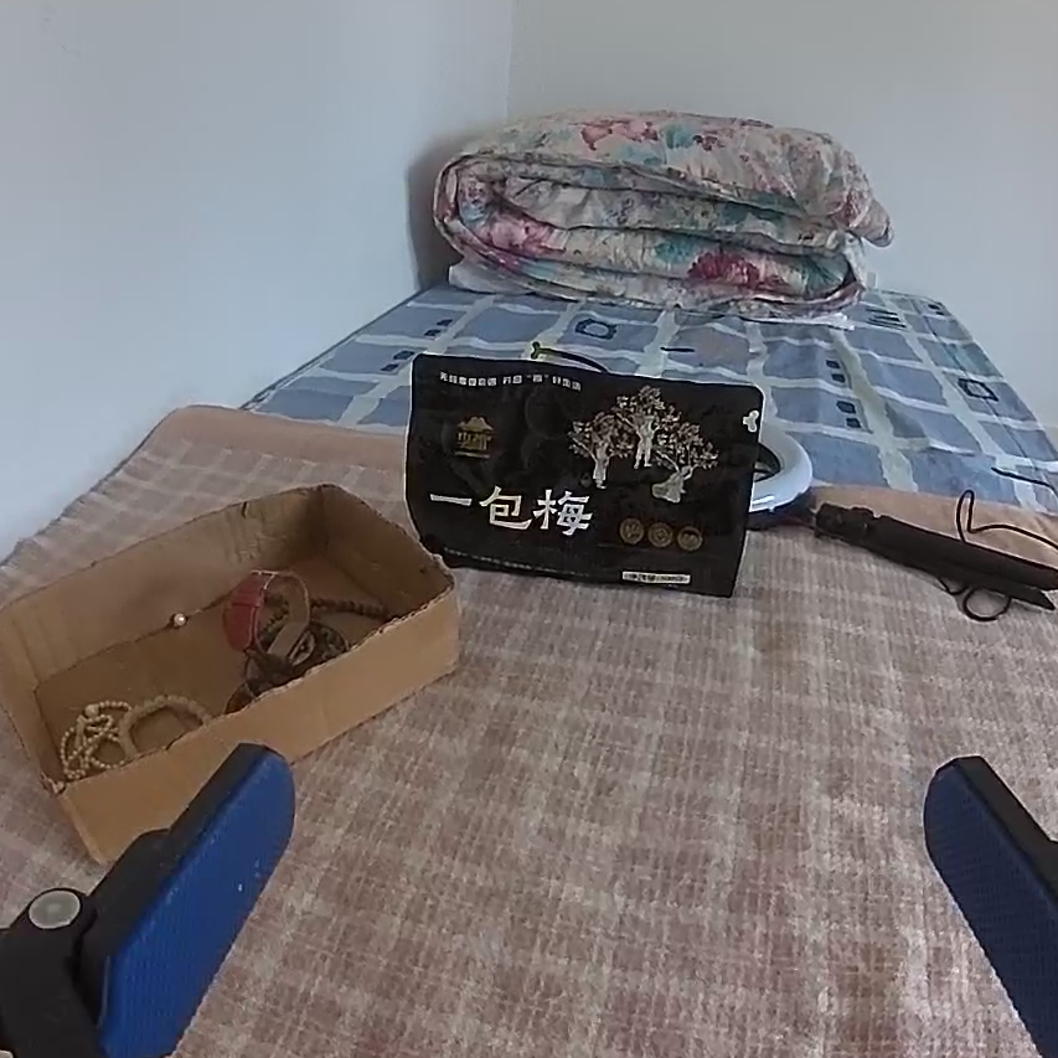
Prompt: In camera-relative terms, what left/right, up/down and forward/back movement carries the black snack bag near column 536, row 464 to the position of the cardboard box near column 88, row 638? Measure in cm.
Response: left: 29cm, down: 11cm and back: 11cm

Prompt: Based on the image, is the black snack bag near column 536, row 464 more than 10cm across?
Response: yes

